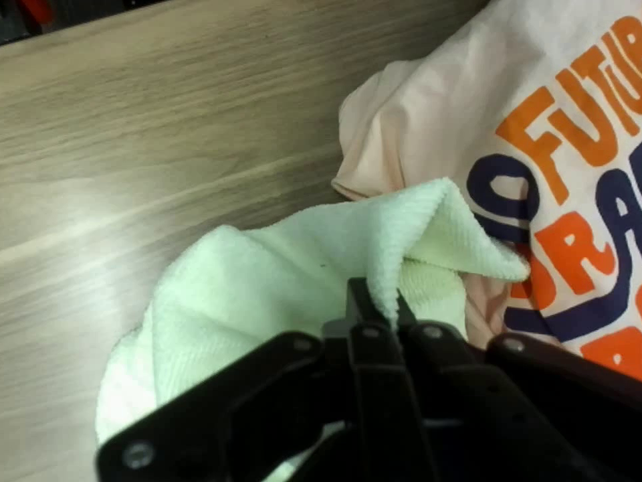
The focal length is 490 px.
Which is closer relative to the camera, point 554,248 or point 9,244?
point 554,248

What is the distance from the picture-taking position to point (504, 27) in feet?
0.748

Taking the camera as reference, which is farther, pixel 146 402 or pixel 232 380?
pixel 146 402

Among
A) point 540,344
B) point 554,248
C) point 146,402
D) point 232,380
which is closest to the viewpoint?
point 232,380

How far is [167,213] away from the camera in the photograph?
0.262 m

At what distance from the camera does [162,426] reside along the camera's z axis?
0.291ft

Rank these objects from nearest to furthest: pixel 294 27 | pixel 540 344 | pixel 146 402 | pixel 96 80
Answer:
pixel 540 344 → pixel 146 402 → pixel 96 80 → pixel 294 27

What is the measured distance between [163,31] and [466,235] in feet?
0.674

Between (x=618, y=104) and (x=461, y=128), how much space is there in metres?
0.065

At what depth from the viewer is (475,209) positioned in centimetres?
22.1

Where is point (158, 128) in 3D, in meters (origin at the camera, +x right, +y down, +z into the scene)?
(-0.090, -0.062, 0.265)

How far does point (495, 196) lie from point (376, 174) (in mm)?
59

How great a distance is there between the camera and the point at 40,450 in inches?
9.50

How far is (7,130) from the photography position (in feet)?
0.824

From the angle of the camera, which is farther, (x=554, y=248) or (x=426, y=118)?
(x=426, y=118)

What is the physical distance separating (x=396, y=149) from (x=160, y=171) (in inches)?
4.97

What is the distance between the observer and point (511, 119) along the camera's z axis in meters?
0.216

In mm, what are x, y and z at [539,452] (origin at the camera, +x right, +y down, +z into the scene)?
(34, 34, 81)

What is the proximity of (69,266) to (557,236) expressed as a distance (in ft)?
0.770

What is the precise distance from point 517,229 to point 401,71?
10.4 cm

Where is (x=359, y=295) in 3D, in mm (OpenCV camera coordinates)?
(12, 17, 154)

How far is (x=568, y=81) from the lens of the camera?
0.714ft

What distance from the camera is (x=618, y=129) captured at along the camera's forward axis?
220 millimetres
